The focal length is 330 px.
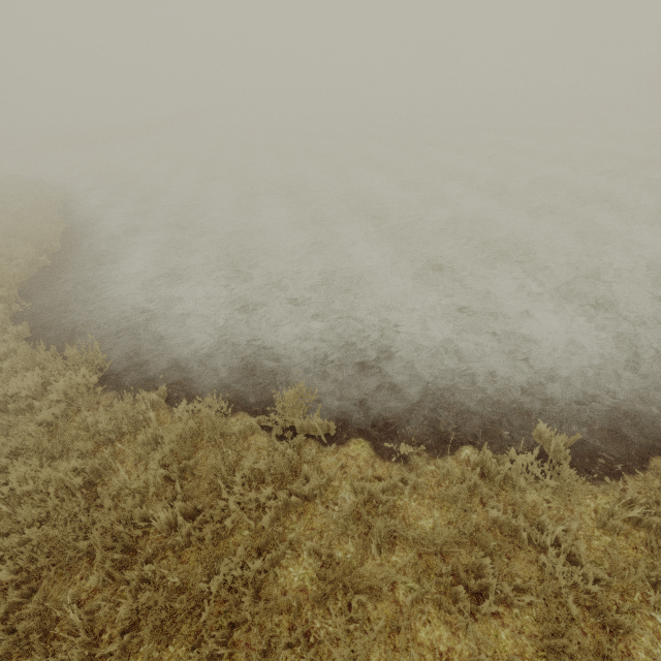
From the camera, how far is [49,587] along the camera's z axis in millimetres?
3494

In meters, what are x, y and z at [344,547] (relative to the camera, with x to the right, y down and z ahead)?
(0.15, 2.31, 3.51)

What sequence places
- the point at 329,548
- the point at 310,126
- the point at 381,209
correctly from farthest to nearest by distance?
the point at 310,126, the point at 381,209, the point at 329,548

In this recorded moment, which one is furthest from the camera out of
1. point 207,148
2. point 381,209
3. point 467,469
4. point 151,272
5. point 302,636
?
point 207,148

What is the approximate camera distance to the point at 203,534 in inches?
136

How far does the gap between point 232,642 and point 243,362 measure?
3.89 metres

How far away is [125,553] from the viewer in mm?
3607

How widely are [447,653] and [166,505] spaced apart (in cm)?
314

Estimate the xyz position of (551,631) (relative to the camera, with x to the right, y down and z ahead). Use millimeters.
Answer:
(1802, 2461, 2701)

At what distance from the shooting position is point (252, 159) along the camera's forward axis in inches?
874

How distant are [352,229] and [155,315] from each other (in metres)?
6.48

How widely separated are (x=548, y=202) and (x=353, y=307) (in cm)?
866

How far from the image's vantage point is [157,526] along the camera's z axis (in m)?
3.59

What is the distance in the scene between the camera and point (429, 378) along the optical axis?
5.36 meters

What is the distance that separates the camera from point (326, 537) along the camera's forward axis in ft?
11.8

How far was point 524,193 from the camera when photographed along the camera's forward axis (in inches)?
473

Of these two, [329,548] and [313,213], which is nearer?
[329,548]

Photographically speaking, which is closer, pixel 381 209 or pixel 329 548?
pixel 329 548

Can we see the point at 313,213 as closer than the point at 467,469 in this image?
No

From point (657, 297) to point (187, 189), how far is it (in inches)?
737

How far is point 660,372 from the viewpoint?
5.03 m
